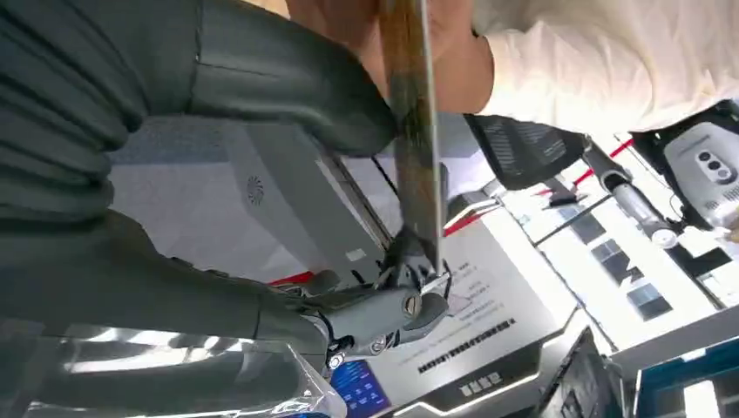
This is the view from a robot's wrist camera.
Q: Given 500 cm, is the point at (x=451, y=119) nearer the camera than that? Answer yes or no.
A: yes
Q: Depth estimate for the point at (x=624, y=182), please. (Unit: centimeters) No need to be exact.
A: about 155 cm
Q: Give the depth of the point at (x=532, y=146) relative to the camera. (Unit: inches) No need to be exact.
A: about 31 in
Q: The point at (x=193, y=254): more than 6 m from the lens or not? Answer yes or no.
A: no
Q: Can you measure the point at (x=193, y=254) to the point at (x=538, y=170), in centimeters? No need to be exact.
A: about 229 cm
